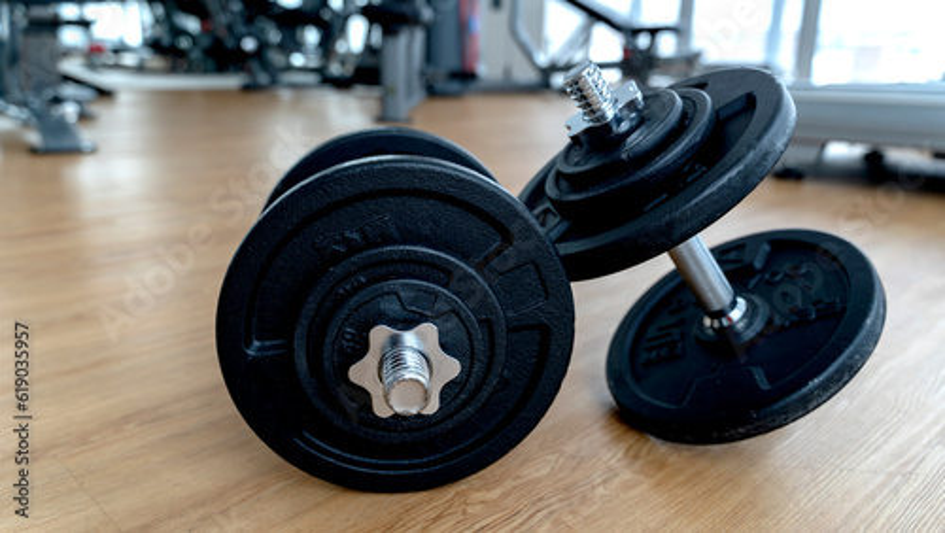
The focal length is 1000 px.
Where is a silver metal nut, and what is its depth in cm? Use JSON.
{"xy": [405, 371], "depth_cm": 56.8}
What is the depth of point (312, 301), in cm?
60.0
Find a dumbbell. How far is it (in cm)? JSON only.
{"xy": [721, 297], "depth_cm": 73.7}
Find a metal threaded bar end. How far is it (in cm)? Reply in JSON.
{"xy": [405, 380], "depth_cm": 56.6}
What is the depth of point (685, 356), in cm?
76.9
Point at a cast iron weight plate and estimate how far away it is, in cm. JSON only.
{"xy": [395, 284], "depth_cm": 59.8}
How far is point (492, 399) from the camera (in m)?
0.644
